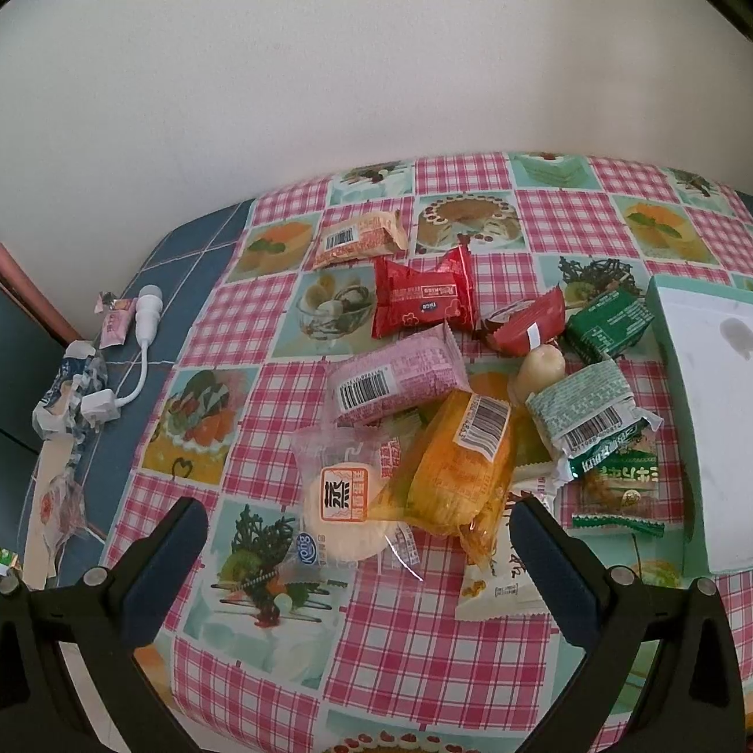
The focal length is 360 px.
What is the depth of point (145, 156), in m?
0.488
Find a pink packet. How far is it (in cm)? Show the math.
Position in the image: (421, 367)
Endpoints: (325, 397), (461, 355)
Size in pixels = √((461 − 325)² + (397 − 355)²) = 142 px
True size ≈ 9.6 cm
Distance = focal length × true size / size in pixels = 360 × 9.6 / 142 = 24.3 cm
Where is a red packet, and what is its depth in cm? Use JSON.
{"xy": [411, 299], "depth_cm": 25.8}
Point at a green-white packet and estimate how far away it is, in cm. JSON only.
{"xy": [588, 414], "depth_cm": 16.1}
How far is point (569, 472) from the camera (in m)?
0.164
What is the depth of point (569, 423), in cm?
16.7
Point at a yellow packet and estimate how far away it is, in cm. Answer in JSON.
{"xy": [456, 466], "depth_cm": 16.3}
